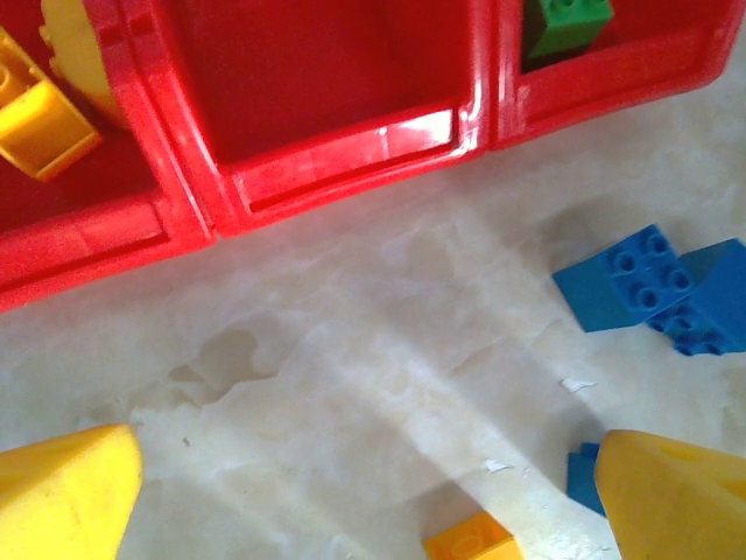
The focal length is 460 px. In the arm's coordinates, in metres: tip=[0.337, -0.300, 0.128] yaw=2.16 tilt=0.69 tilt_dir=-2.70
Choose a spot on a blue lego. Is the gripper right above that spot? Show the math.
Blue lego: at (635, 279)
Where the gripper would land: (339, 417)
Error right in the picture ≈ 0.114 m
Error up in the picture ≈ 0.055 m
Picture right, in the arm's axes = (cos(yaw), sin(yaw)) = (cos(2.16), sin(2.16)) = (-0.556, 0.831)
Picture up, in the arm's axes = (-sin(yaw), cos(yaw)) = (-0.831, -0.556)
Move = error right * picture right + error up * picture up = 0.114 * (-0.556, 0.831) + 0.055 * (-0.831, -0.556) = (-0.109, 0.064) m
Target = tip + move = (0.337, -0.300) + (-0.109, 0.064) = (0.228, -0.236) m
Distance to move = sqrt((-0.109)^2 + 0.064^2) = 0.126 m
Lined up (within 0.02 m)? 0.126 >= 0.02, so no
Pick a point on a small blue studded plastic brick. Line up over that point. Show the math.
Small blue studded plastic brick: at (705, 323)
Where the gripper would land: (339, 417)
Error right in the picture ≈ 0.151 m
Error up in the picture ≈ 0.039 m
Picture right, in the arm's axes = (cos(yaw), sin(yaw)) = (cos(2.16), sin(2.16)) = (-0.556, 0.831)
Picture up, in the arm's axes = (-sin(yaw), cos(yaw)) = (-0.831, -0.556)
Move = error right * picture right + error up * picture up = 0.151 * (-0.556, 0.831) + 0.039 * (-0.831, -0.556) = (-0.116, 0.104) m
Target = tip + move = (0.337, -0.300) + (-0.116, 0.104) = (0.221, -0.196) m
Distance to move = sqrt((-0.116)^2 + 0.104^2) = 0.156 m
Lined up before the move (within 0.02 m)? 0.156 >= 0.02, so no
